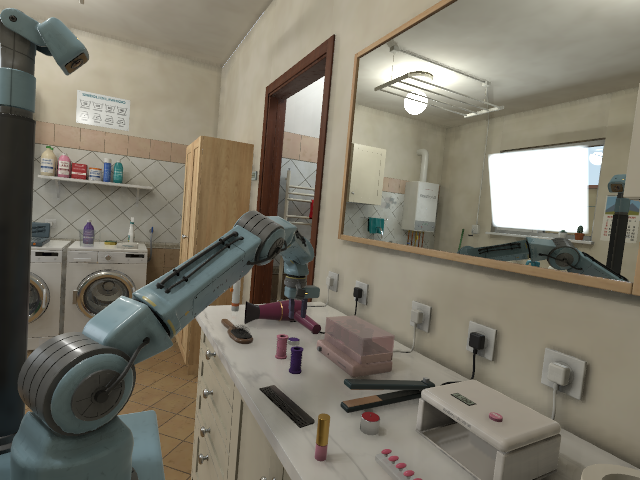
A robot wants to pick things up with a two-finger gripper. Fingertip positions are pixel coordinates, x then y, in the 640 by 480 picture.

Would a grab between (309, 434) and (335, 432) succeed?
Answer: Yes

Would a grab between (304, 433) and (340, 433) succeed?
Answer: Yes

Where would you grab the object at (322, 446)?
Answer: [[310, 432], [334, 435]]

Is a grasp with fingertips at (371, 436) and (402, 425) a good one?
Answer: No

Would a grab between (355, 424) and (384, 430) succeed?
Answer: Yes

